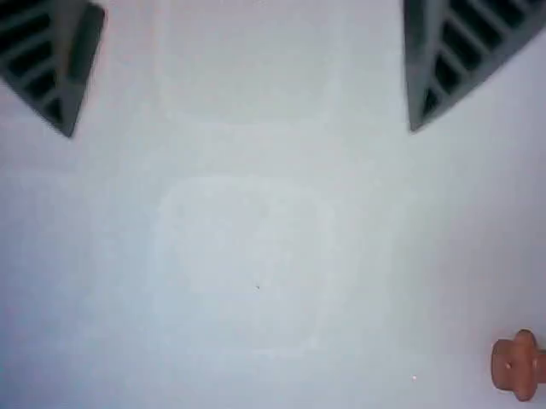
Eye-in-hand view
Please estimate how far pixel column 318, row 31 lies from pixel column 130, row 197. [centimeters] Going straight from pixel column 318, row 31 to pixel column 130, row 197 covers 15.9 cm.
Checking: how far is pixel column 317, row 37 from my camera right now? [centimeters] Relative to the camera, pixel column 317, row 37 sits at a depth of 24.7 cm.
is the camera less than 40 cm away from pixel column 77, row 150 yes
Quick one: depth of pixel column 89, row 158? [centimeters] The depth of pixel column 89, row 158 is 24.8 cm.
please estimate depth for pixel column 130, row 197
[centimeters] Seen from the camera, pixel column 130, row 197 lies at a depth of 24.8 cm.
depth from camera for pixel column 48, row 227
[centimeters] Pixel column 48, row 227 appears at a camera distance of 24.8 cm.
Please give distance of pixel column 317, row 37 from pixel column 77, row 150. [centimeters] Taking depth into account, pixel column 317, row 37 and pixel column 77, row 150 are 16.9 cm apart.
